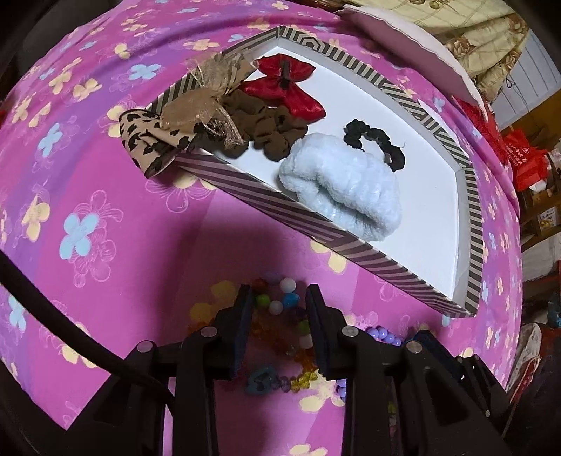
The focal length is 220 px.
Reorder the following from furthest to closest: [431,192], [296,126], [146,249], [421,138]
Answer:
[421,138] > [431,192] > [296,126] > [146,249]

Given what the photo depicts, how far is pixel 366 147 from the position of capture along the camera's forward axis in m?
0.187

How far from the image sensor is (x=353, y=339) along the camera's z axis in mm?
71

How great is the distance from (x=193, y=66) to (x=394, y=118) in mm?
238

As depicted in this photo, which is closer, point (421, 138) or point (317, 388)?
point (317, 388)

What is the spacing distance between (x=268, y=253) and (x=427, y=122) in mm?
271

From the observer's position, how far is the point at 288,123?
141 mm

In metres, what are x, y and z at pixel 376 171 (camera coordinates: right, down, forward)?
(0.061, -0.042, 0.125)

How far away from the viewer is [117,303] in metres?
0.102

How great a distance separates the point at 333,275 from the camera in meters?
0.147

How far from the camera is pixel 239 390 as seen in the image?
110 mm

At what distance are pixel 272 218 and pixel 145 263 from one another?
3.50 inches

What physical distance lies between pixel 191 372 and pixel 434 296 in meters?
0.170

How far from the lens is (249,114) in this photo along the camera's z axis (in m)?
0.139

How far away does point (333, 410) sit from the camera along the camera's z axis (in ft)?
0.396

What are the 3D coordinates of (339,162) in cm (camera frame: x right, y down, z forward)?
(3.5, -4.3, 11.9)

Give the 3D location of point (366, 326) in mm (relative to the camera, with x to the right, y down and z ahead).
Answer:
(66, 69, 145)

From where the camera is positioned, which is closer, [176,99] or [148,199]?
[176,99]

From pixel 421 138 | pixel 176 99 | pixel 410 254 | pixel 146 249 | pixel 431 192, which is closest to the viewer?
pixel 176 99

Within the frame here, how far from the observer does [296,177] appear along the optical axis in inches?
4.96

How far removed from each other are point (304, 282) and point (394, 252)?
88mm

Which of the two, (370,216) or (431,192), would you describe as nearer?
(370,216)

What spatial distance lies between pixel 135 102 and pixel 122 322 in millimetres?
180
